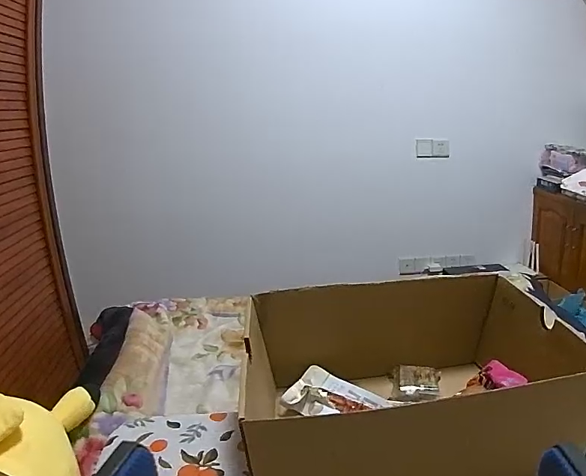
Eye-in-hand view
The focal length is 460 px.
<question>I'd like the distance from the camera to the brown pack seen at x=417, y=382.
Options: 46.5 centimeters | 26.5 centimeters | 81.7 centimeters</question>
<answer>46.5 centimeters</answer>
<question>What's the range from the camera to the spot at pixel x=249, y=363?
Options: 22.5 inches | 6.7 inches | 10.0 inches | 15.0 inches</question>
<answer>15.0 inches</answer>
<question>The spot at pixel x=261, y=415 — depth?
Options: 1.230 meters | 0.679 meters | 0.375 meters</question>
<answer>0.375 meters</answer>
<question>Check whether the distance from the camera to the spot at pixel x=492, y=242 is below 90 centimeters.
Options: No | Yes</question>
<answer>No</answer>
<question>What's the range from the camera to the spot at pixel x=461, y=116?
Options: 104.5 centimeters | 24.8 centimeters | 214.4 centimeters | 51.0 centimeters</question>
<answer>214.4 centimeters</answer>
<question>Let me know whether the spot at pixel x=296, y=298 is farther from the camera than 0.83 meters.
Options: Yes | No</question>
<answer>No</answer>
